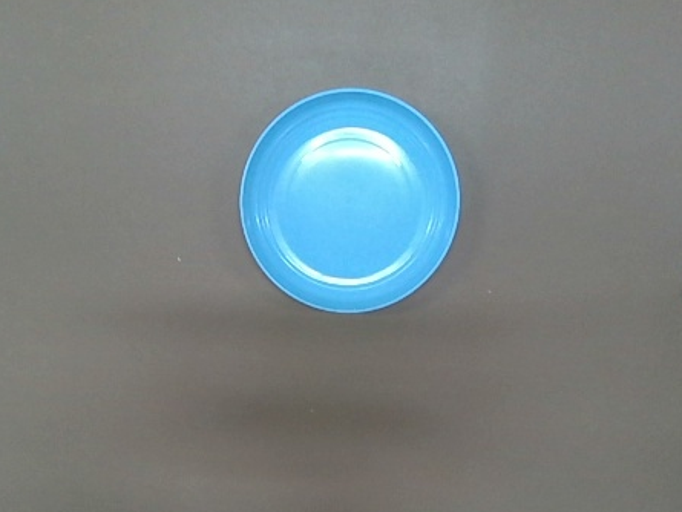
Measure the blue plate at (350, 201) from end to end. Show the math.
True span ≈ 19.7 cm
Endpoints: (350, 89), (350, 313)
Span in pixels = 313 − 89 = 224 px
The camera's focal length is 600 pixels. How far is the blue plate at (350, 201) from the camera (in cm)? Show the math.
Distance = focal length × true span ÷ span in pixels = 600 × 19.7 ÷ 224 = 52.8 cm
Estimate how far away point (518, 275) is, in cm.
56.7
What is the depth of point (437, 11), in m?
0.508
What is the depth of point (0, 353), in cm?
61.1
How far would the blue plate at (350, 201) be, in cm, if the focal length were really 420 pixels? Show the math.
Distance = focal length × true span ÷ span in pixels = 420 × 19.7 ÷ 224 = 36.9 cm
